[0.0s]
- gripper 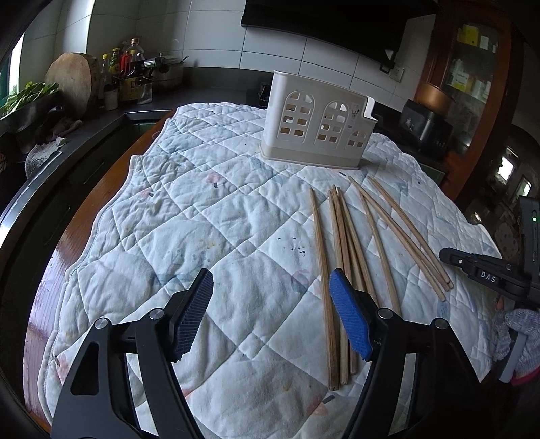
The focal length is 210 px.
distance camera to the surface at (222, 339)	0.129 m
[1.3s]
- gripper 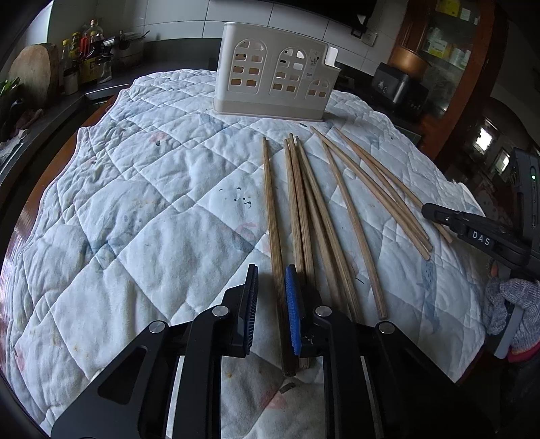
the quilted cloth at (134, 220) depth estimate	0.135 m
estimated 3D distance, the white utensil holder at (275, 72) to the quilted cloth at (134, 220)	0.258 m
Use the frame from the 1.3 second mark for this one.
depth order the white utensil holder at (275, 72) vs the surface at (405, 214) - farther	the white utensil holder at (275, 72)
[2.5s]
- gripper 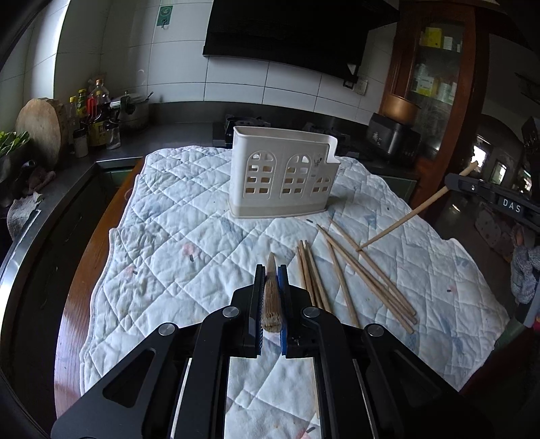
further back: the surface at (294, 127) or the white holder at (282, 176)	the surface at (294, 127)
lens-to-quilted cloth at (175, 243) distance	0.282 m
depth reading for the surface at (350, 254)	0.316 m
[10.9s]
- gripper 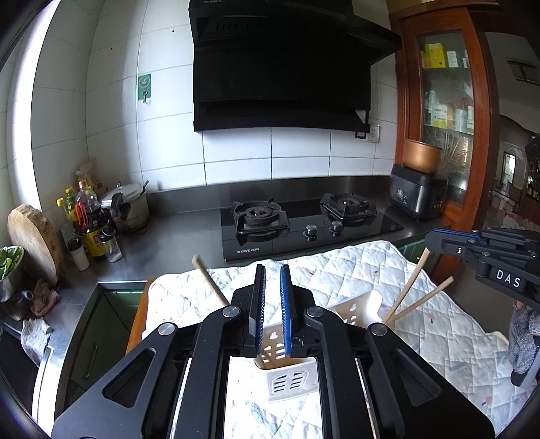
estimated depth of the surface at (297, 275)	0.514 m
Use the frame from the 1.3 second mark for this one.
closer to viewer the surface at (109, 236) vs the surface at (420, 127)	the surface at (109, 236)
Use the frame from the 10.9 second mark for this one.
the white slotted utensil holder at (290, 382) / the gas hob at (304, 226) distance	0.641 m
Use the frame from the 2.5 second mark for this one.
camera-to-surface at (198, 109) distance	0.949 m
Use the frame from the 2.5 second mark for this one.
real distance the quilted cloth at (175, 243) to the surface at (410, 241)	0.457 m
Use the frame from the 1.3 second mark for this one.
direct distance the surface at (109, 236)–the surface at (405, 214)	0.292 m
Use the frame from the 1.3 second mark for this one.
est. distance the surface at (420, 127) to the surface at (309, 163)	1.102 m
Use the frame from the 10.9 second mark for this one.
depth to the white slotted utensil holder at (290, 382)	0.198 m
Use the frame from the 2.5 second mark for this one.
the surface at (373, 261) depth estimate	0.309 m
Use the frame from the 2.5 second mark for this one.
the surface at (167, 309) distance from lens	0.198 m
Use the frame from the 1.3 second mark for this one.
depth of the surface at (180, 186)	0.168 m
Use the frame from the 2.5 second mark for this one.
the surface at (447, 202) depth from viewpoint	1.098 m
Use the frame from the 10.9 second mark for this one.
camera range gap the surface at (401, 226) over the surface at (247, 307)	0.704 m
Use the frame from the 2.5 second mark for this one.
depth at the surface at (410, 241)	0.384 m
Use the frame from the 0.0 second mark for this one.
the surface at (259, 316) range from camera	0.147 m
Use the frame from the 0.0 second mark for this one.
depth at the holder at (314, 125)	0.296 m
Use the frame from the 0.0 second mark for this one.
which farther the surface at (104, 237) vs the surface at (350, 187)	the surface at (350, 187)
